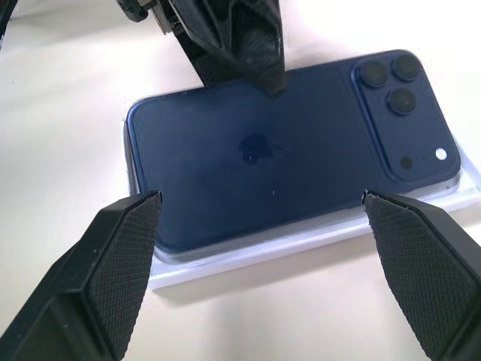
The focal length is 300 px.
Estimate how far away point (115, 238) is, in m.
0.07
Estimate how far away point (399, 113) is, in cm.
15.7
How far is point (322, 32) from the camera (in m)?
0.22
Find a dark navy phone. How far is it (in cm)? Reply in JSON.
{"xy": [241, 162], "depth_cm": 14.3}
